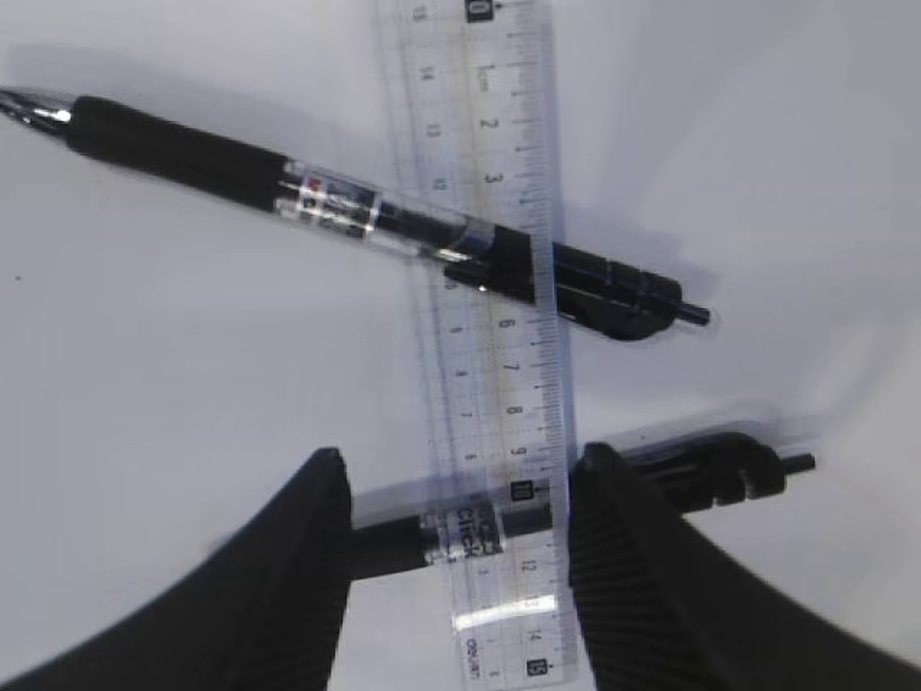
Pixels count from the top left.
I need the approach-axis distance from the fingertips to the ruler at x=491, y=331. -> 39 mm
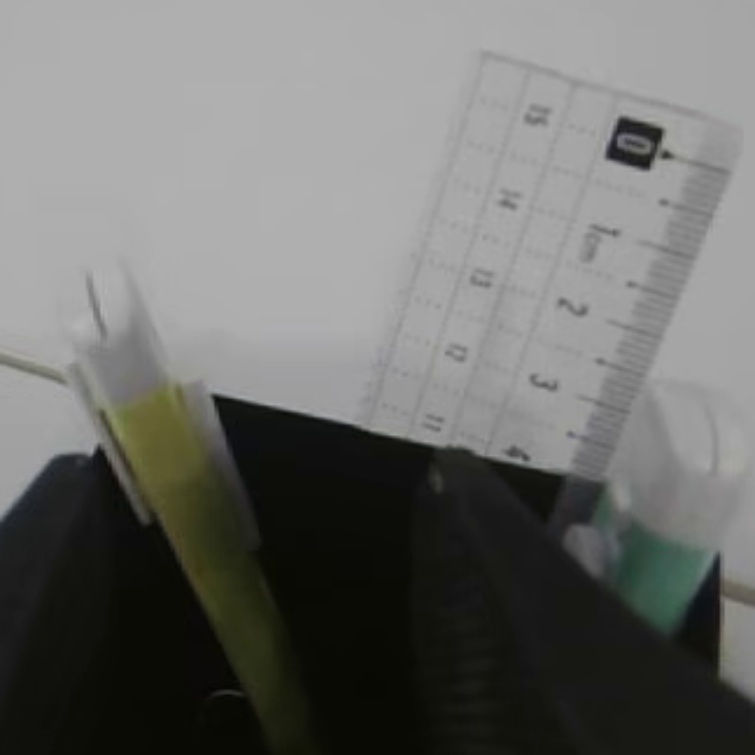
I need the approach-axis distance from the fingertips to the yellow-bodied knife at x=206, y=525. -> 14 mm
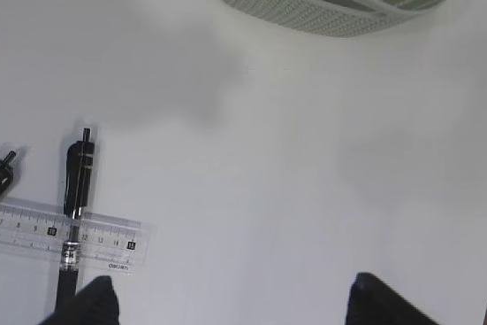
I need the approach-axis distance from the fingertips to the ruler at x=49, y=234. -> 149 mm
